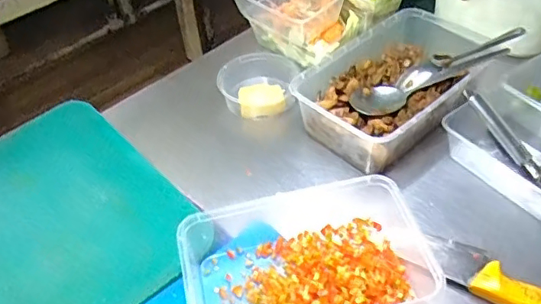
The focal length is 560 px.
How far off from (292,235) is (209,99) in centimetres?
29.5

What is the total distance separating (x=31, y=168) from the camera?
695mm

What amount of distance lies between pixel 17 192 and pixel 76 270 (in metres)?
0.152

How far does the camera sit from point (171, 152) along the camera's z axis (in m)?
0.745

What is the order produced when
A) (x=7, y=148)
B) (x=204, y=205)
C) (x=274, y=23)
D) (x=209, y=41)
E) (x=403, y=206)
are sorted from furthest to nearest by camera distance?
1. (x=209, y=41)
2. (x=274, y=23)
3. (x=7, y=148)
4. (x=204, y=205)
5. (x=403, y=206)

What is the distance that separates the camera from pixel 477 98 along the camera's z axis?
664 millimetres

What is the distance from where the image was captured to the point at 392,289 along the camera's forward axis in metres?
0.537

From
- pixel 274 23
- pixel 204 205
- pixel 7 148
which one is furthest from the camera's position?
pixel 274 23

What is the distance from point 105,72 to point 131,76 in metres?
0.105

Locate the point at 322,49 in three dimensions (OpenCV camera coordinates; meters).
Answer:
(0.075, -0.150, 0.813)

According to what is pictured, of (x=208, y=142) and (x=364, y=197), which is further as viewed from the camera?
(x=208, y=142)

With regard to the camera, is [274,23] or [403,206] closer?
[403,206]

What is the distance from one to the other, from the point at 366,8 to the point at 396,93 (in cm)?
20.0

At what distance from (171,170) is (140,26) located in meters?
1.495

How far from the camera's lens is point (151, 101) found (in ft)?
2.657

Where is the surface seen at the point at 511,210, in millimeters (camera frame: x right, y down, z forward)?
(275, 67, 634)

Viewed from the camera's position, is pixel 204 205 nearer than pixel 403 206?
No

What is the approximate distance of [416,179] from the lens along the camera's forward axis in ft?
2.210

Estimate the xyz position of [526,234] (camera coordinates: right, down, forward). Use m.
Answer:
(0.282, 0.091, 0.612)

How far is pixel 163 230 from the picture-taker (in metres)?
0.604

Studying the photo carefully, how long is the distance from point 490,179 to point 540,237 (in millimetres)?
84

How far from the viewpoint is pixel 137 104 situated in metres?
0.800

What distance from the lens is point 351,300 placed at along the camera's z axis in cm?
52.2
